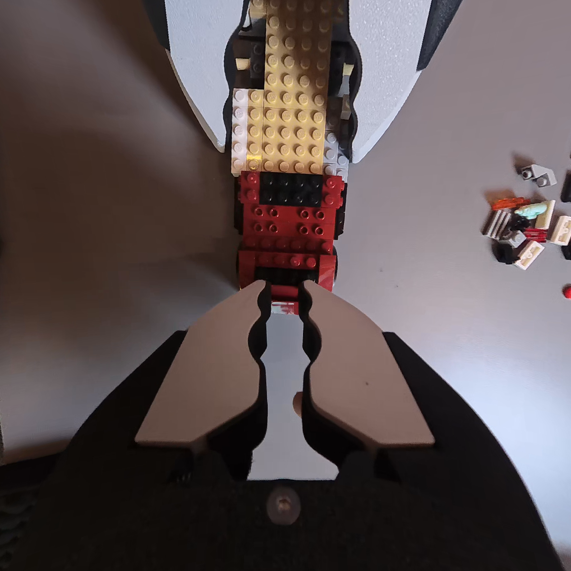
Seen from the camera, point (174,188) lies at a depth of 0.178 m.
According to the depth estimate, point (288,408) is 0.197 m from the camera.
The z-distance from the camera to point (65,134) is 0.174 m.
